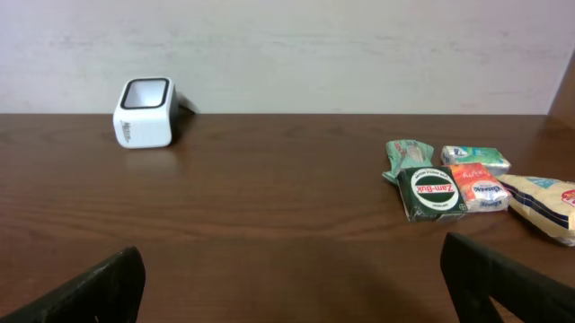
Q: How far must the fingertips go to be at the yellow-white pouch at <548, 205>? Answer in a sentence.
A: The straight-line distance between the gripper tips and the yellow-white pouch at <548, 205> is 33.1 centimetres.
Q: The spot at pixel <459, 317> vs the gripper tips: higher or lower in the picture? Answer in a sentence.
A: The spot at pixel <459, 317> is lower in the picture.
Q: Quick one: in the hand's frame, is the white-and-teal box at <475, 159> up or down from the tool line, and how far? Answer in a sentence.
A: For the arm to point straight at the white-and-teal box at <475, 159>, its up/down shift in the gripper's own frame is 9.7 centimetres down.
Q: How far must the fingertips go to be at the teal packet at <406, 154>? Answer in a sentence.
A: The straight-line distance between the gripper tips and the teal packet at <406, 154> is 36.6 centimetres.
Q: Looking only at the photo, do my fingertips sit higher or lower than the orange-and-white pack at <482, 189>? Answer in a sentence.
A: In the photo, the fingertips appear lower than the orange-and-white pack at <482, 189>.
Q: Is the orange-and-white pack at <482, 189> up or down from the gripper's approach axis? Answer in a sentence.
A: In the tool frame, pointing straight at the orange-and-white pack at <482, 189> requires the gripper to move down.
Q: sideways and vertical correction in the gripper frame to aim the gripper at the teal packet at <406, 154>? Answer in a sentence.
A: The in-plane displacement from the gripper axis to the teal packet at <406, 154> amounts to 17.1 centimetres to the right and 9.4 centimetres down.
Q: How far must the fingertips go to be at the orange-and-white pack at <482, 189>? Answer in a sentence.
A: The straight-line distance between the gripper tips and the orange-and-white pack at <482, 189> is 34.8 centimetres.
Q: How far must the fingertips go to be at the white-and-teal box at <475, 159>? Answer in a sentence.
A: The straight-line distance between the gripper tips and the white-and-teal box at <475, 159> is 41.6 centimetres.
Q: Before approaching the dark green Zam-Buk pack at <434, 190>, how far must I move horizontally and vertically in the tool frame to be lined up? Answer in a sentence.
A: In the tool frame, pointing the fingers straight at the dark green Zam-Buk pack at <434, 190> calls for a shift of 17.4 centimetres to the right and 10.3 centimetres down.
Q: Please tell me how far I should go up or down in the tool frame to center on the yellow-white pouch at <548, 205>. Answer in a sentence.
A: The up/down move of the end effector in its own frame that lines it up with the yellow-white pouch at <548, 205> is 9.2 centimetres down.
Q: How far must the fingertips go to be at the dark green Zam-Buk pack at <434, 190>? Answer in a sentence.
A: The straight-line distance between the gripper tips and the dark green Zam-Buk pack at <434, 190> is 30.3 centimetres.
